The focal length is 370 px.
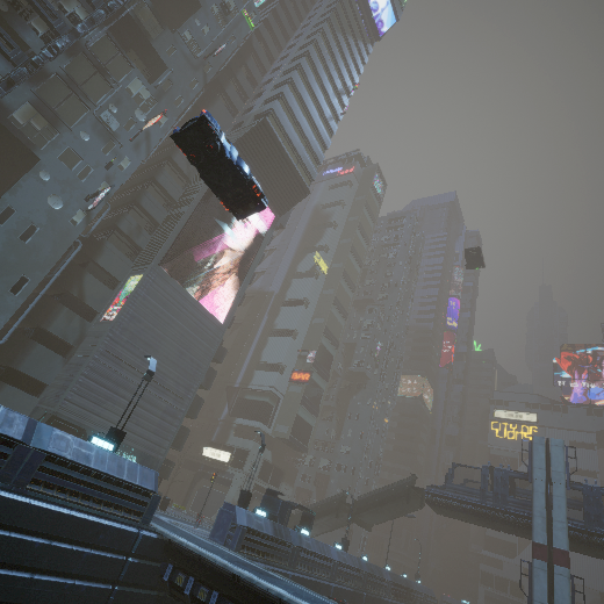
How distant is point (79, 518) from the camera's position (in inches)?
495

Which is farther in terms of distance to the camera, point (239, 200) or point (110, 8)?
point (110, 8)

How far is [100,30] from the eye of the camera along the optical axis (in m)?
27.3

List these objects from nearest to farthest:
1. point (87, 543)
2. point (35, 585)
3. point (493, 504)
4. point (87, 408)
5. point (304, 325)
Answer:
point (35, 585)
point (87, 543)
point (87, 408)
point (493, 504)
point (304, 325)

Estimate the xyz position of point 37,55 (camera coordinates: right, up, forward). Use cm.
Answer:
(-1589, 1478, 2182)

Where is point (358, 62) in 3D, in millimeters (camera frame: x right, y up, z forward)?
(7874, 34216, 54270)

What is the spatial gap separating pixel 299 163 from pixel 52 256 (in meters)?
26.1

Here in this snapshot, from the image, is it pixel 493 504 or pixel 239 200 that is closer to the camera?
pixel 239 200

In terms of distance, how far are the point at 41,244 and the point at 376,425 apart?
202 ft

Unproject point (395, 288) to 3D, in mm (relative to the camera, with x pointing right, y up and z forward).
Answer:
(19623, 2746, 80143)

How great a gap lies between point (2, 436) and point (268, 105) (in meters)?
36.3

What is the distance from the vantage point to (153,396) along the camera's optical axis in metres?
27.4

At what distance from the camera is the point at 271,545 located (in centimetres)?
2148

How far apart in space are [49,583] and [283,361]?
43.4 m

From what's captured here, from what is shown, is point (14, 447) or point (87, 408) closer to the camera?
point (14, 447)

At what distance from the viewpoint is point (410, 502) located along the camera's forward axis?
36436 millimetres

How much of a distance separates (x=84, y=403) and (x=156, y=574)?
12.6 metres

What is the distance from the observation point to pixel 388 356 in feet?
240

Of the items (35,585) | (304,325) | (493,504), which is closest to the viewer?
(35,585)

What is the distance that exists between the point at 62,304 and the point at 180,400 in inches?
441

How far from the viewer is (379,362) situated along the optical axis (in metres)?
70.7

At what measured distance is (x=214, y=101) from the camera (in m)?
38.5

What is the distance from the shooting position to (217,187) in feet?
49.8
